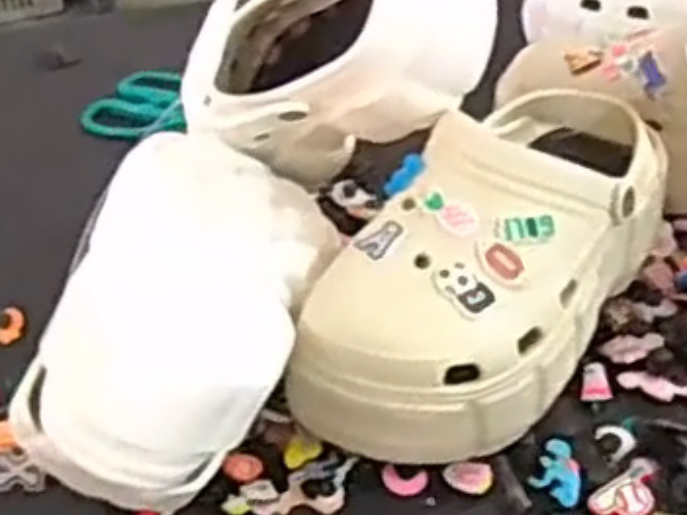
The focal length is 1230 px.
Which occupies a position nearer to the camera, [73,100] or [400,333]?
[400,333]

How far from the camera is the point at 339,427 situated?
0.59 meters

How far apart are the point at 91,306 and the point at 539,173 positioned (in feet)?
0.75

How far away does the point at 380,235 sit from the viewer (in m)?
0.60

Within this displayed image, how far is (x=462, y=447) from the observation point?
23.23 inches

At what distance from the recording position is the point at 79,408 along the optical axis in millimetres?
523

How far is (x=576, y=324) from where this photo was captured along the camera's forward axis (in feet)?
2.02

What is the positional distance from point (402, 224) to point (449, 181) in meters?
0.03

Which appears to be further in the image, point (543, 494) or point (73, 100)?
point (73, 100)

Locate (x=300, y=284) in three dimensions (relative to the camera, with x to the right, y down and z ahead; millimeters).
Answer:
(-21, 13, 618)

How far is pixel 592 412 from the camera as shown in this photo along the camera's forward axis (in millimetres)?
646

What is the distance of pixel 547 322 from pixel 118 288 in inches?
8.00

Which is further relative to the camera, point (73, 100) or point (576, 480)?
point (73, 100)

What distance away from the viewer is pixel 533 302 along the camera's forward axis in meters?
0.59

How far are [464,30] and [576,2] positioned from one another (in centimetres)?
27.0

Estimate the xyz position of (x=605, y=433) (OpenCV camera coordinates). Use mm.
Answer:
(132, 88, 622)

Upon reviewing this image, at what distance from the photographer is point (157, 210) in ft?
2.05

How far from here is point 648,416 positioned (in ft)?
2.08

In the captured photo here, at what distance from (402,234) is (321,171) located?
5.79 inches

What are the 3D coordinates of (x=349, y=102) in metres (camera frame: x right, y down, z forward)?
(0.003, -0.082, 0.649)

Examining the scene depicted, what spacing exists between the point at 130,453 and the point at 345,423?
114 millimetres
